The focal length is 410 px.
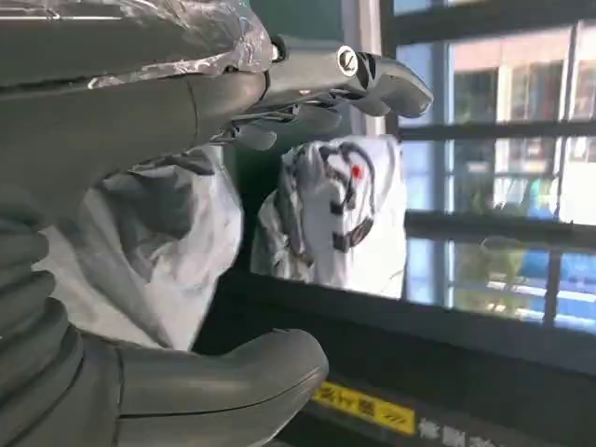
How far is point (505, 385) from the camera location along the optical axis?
230mm

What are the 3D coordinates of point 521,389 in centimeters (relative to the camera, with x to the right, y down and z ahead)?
(12.9, 9.6, 22.6)

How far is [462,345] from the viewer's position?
0.811 ft

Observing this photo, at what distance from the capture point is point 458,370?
244 mm

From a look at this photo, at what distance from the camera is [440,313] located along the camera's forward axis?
26.8 cm

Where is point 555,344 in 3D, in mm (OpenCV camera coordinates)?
(152, 71, 230)

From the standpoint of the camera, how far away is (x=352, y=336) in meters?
0.281

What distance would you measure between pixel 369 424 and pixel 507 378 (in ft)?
0.340

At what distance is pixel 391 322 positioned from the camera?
10.80 inches

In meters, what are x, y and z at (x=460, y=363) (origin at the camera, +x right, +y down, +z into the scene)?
(0.100, 0.087, 0.244)

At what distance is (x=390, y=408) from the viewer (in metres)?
0.269

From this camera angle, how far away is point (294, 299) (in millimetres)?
320

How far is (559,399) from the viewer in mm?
216
